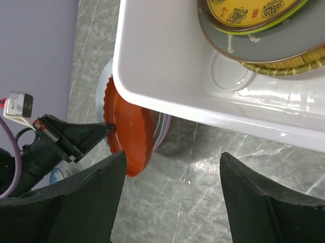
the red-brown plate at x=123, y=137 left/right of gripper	Left.
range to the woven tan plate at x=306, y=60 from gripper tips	17.9 cm.
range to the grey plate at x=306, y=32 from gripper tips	17.3 cm.
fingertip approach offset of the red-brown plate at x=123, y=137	17.4 cm.
